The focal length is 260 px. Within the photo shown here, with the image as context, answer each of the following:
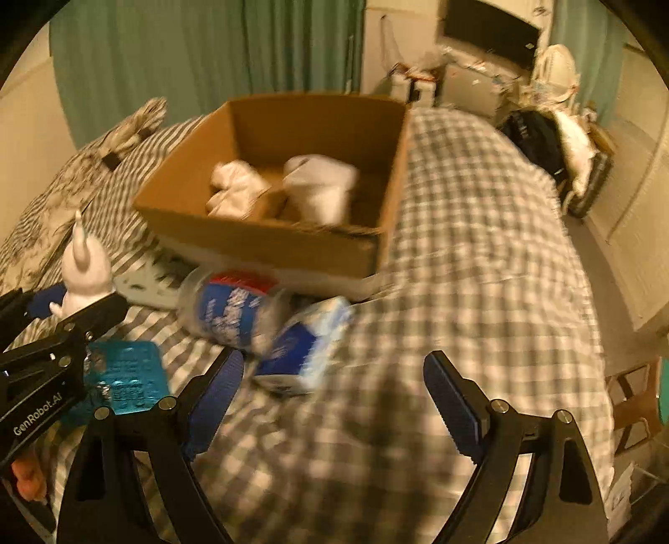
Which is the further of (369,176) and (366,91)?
(366,91)

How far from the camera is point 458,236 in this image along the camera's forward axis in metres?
0.219

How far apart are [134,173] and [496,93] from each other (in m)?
1.876

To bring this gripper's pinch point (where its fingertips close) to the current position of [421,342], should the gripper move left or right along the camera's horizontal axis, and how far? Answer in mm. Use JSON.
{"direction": "right", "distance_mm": 56}

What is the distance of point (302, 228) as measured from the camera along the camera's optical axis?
0.469 feet

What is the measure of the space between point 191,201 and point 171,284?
96mm

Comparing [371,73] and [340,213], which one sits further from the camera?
[371,73]

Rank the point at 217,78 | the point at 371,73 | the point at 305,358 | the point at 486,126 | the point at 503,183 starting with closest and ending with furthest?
the point at 305,358 < the point at 503,183 < the point at 486,126 < the point at 217,78 < the point at 371,73

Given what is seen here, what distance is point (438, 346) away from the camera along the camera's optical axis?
0.151m

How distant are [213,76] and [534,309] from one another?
1937mm

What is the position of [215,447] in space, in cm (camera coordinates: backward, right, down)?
(-11.9, -7.2, 10.0)

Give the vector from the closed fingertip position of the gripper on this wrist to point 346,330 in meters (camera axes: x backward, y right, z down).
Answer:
(-0.058, 0.008, 0.000)

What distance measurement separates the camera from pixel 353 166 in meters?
0.302

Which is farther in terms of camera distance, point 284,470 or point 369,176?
point 369,176

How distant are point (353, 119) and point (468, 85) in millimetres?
1563

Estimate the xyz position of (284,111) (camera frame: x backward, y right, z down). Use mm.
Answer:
(-250, -57, -198)

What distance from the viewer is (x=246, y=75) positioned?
58.86 inches

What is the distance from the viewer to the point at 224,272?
205mm

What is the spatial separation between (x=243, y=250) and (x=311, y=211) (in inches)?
2.98

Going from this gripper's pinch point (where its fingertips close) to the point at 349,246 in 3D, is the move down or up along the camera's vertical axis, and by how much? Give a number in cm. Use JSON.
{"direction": "up", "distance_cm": 5.6}

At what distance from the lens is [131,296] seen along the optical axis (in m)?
0.173

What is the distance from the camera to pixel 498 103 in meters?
1.205

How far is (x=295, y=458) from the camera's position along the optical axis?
0.108 meters

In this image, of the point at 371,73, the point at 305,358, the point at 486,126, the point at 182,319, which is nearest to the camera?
the point at 305,358

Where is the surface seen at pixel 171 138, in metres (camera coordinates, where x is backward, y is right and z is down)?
(-0.309, -0.263, -0.231)

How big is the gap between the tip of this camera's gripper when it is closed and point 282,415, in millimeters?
62

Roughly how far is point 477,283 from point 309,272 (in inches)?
4.87
